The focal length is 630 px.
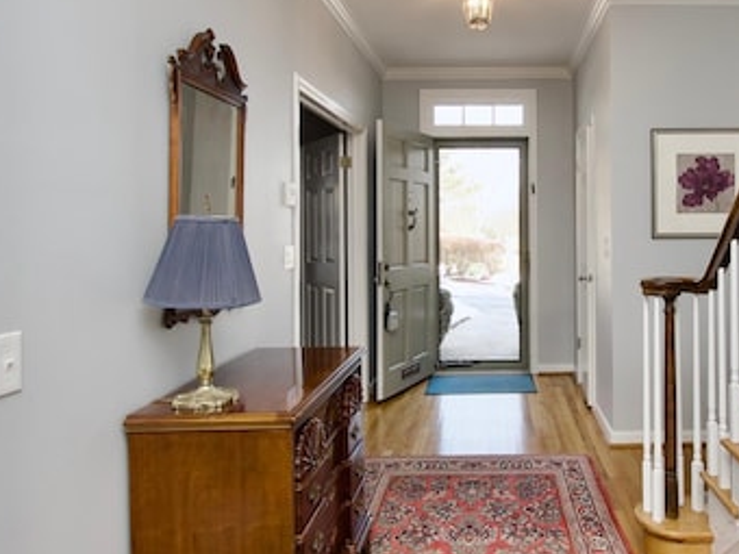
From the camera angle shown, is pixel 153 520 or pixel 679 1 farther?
pixel 679 1

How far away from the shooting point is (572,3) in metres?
3.53

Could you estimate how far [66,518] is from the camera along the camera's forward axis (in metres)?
1.58

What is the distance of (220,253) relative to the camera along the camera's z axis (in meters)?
1.72

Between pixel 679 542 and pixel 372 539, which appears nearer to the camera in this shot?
pixel 679 542

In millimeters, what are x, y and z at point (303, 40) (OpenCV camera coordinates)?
(-313, -1174, 3132)

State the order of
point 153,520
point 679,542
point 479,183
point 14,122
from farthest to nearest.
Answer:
point 479,183
point 679,542
point 153,520
point 14,122

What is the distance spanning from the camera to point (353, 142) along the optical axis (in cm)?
450

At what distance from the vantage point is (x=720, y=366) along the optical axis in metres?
2.02

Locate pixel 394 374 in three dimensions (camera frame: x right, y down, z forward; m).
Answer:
(0.22, 0.70, 4.80)

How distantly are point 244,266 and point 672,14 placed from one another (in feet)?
9.71

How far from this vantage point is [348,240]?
456 centimetres

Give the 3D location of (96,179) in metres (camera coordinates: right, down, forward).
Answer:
(-0.63, -0.24, 1.63)

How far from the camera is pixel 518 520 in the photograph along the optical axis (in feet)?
9.21

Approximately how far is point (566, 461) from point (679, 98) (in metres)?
2.14

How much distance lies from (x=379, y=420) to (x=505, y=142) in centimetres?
251

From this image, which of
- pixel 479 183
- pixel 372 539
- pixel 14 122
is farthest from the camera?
pixel 479 183

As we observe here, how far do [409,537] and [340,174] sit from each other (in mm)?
2490

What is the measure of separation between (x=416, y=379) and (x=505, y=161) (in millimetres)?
2744

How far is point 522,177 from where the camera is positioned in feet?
17.5

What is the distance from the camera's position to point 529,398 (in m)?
4.64

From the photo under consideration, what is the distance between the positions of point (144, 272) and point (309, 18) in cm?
192

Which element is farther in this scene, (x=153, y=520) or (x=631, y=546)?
(x=631, y=546)
